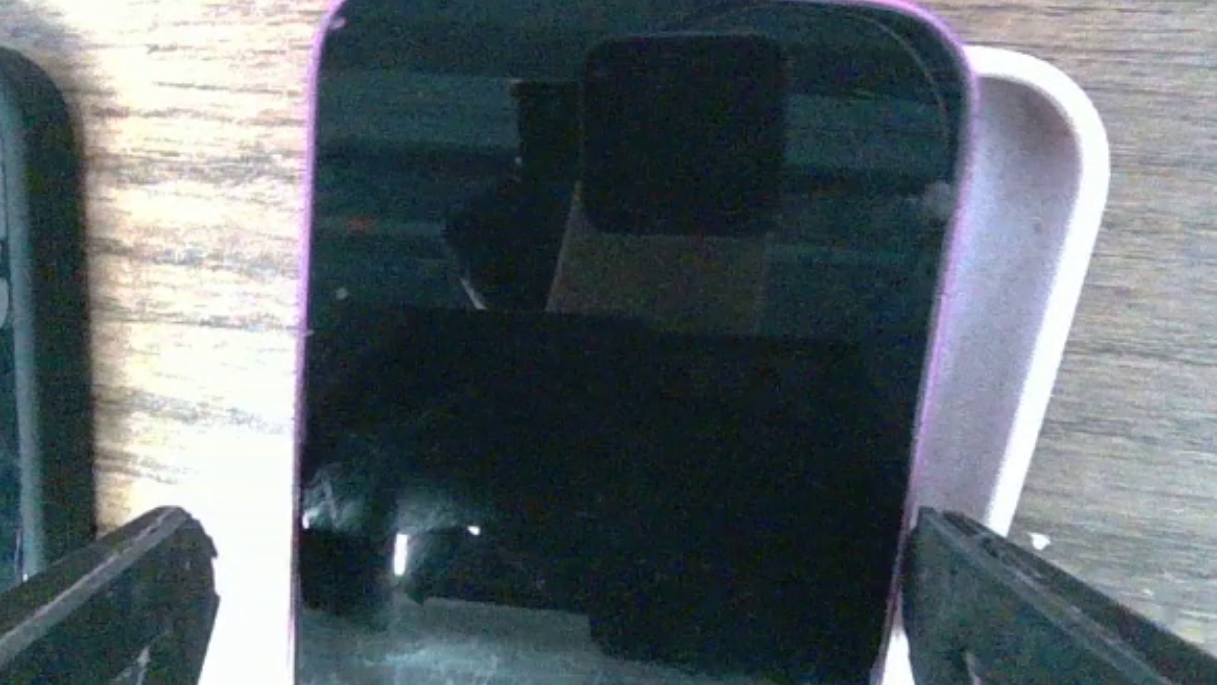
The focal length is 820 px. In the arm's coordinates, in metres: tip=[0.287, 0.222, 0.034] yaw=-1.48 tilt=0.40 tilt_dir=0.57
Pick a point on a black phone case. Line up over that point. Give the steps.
Black phone case: at (44, 209)
Where the gripper would land: (558, 561)
Error right in the picture: about -0.077 m
Error up in the picture: about 0.041 m
Picture right, in the arm's axes = (cos(yaw), sin(yaw)) = (cos(-1.48), sin(-1.48)) = (0.091, -0.996)
Picture up, in the arm's axes = (-sin(yaw), cos(yaw)) = (0.996, 0.091)
Move = error right * picture right + error up * picture up = -0.077 * (0.091, -0.996) + 0.041 * (0.996, 0.091) = (0.034, 0.080) m
Goal = tip + move = (0.287, 0.222) + (0.034, 0.080) = (0.321, 0.302) m
Distance to move = sqrt(0.034^2 + 0.080^2) = 0.087 m
Already lined up (within 0.02 m)? 0.087 >= 0.02, so no
